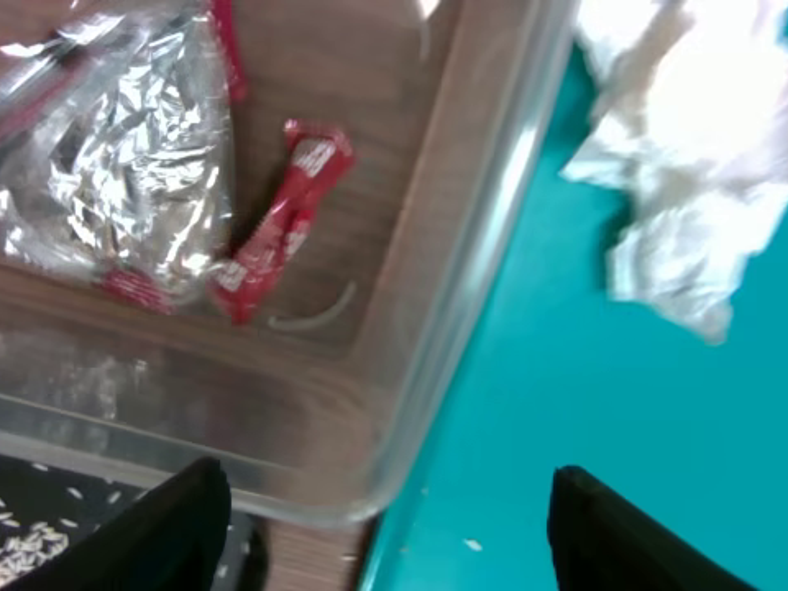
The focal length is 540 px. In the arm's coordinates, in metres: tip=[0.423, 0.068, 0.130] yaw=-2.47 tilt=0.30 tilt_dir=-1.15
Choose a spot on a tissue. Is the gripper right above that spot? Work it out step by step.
Tissue: pixel (723, 107)
Where the gripper would land: (376, 408)
Gap right in the image: about 0.114 m
Gap up in the image: about 0.082 m
Image right, in the arm's axes = (cos(yaw), sin(yaw)) = (cos(-2.47), sin(-2.47)) = (-0.783, -0.622)
Image up, in the arm's axes = (-sin(yaw), cos(yaw)) = (0.622, -0.783)
Move = gap right * image right + gap up * image up = 0.114 * (-0.783, -0.622) + 0.082 * (0.622, -0.783) = (-0.038, -0.135) m
Goal = tip + move = (0.423, 0.068) + (-0.038, -0.135) = (0.385, -0.067) m
Distance to move = sqrt((-0.038)^2 + (-0.135)^2) = 0.140 m
Lined up (within 0.02 m)? 0.140 >= 0.02, so no
